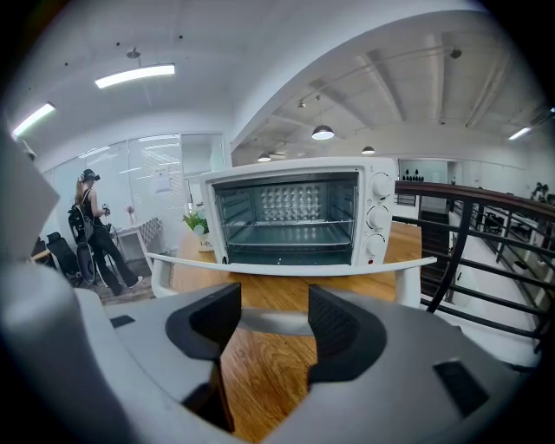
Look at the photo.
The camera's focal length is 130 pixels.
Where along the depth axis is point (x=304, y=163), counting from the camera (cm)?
approximately 22.9 centimeters
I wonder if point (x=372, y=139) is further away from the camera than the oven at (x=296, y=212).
yes
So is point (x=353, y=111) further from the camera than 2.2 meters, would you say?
yes
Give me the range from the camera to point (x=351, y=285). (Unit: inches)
approximately 10.4 inches
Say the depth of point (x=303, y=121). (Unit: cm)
approximately 393.5 centimeters
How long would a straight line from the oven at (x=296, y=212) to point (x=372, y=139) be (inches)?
approximately 228.2 inches
